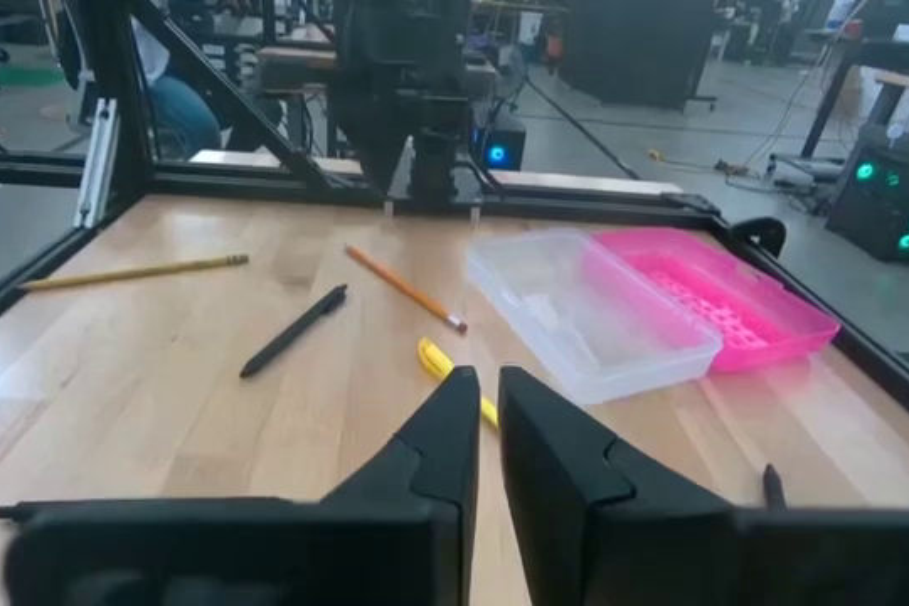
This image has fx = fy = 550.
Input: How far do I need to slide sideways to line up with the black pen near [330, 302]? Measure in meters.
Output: Around 0.105 m left.
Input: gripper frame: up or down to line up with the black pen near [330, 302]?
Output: It's down.
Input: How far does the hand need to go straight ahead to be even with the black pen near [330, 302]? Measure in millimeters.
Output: Close to 343 mm.
